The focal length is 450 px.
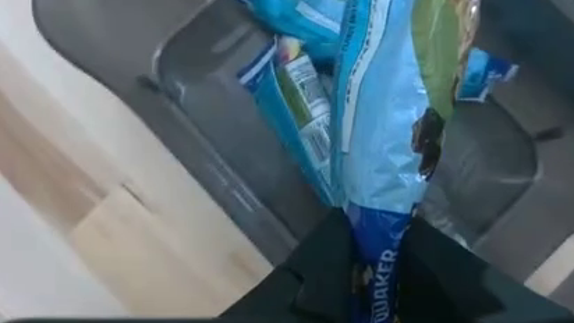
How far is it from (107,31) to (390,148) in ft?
0.636

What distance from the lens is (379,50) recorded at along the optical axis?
0.092 metres

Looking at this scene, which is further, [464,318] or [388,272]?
[388,272]

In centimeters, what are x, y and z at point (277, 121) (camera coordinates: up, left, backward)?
(1.8, 0.4, -20.0)

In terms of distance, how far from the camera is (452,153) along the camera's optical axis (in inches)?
8.66

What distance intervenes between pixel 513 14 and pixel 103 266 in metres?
0.239

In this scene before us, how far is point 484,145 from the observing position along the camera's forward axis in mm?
219

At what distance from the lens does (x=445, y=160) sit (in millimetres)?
220

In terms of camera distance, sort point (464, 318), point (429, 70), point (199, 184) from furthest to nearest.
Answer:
point (199, 184) → point (429, 70) → point (464, 318)

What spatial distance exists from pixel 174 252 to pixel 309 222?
67 mm

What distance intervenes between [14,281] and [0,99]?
89 mm

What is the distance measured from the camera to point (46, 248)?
228mm

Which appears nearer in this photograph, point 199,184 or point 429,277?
point 429,277

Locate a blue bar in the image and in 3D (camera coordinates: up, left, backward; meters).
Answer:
(386, 77), at (0.017, -0.020, -0.090)

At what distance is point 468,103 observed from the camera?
0.725 ft

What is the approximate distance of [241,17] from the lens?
0.757 ft

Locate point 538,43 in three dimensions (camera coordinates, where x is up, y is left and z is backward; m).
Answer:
(0.060, -0.128, -0.218)

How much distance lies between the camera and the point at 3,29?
237 millimetres
